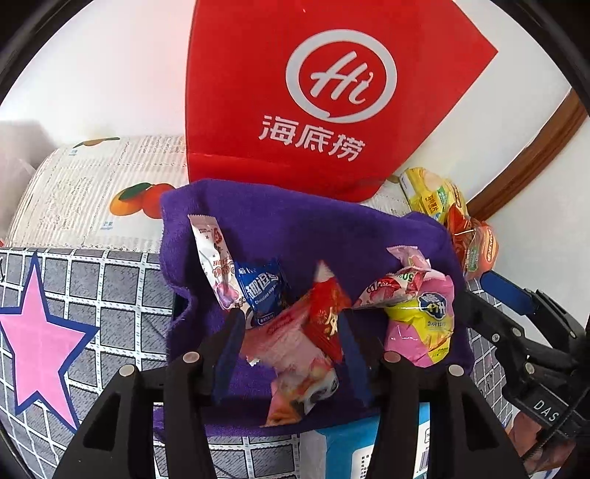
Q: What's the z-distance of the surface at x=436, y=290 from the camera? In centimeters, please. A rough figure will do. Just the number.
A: 20
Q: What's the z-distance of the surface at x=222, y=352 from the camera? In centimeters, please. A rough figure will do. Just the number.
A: 8
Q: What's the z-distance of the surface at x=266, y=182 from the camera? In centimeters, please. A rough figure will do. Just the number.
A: 22
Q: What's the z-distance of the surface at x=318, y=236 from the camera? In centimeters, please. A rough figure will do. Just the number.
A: 23
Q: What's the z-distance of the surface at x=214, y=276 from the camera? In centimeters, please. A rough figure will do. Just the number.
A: 16
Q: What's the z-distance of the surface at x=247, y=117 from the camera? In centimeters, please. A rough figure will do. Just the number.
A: 16
